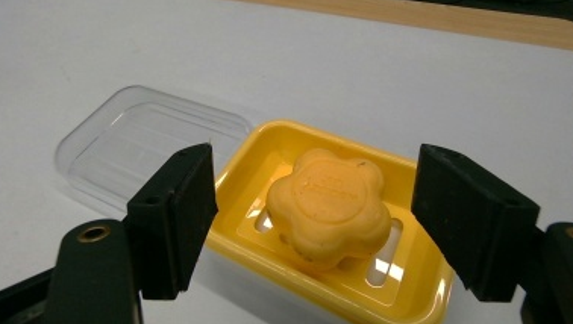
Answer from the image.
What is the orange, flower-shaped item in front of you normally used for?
Washing hands or body
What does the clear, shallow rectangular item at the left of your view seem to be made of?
Transparent plastic
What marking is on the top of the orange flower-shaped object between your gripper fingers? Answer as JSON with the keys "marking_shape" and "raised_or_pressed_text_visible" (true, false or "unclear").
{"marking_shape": "circle", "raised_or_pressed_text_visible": "unclear"}
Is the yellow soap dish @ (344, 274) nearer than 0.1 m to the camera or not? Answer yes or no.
no
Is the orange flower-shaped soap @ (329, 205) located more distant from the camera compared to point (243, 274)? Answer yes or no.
no
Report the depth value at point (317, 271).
about 0.174 m
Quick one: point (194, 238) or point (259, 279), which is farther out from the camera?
point (259, 279)
